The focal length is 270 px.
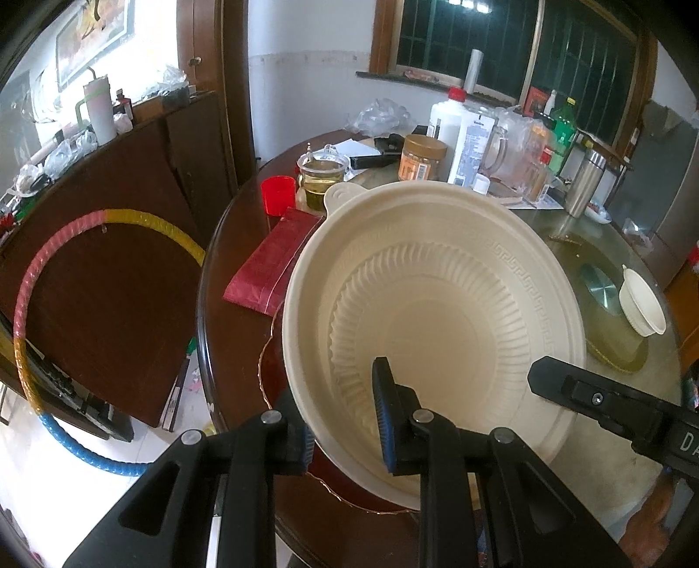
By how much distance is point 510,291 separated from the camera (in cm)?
13.2

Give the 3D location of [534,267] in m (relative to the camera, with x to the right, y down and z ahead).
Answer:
(0.100, -0.015, 0.118)

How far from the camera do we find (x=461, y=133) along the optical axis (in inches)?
11.95

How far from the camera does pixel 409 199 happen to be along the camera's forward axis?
0.12 m

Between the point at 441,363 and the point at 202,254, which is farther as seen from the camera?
the point at 202,254

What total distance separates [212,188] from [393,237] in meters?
1.37

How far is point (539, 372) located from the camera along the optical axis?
9.5cm

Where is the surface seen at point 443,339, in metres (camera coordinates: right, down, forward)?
(0.052, 0.023, 0.136)

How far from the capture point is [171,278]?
2.801 feet

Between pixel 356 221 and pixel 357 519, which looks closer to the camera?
pixel 356 221

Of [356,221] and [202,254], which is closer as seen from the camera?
[356,221]

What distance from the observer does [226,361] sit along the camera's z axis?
0.787 feet

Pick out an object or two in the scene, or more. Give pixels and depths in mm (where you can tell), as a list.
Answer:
- red plate (273, 372)
- small white bowl (642, 306)
- red cup (278, 195): 367 mm
- red packet (271, 262): 297 mm
- gold turntable (612, 345)
- jar (422, 164): 363 mm

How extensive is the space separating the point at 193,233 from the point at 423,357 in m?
1.15

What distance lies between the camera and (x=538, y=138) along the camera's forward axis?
386mm

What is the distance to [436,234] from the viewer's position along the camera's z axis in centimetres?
13.1

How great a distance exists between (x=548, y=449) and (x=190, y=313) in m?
1.15

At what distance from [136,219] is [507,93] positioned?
6.357ft
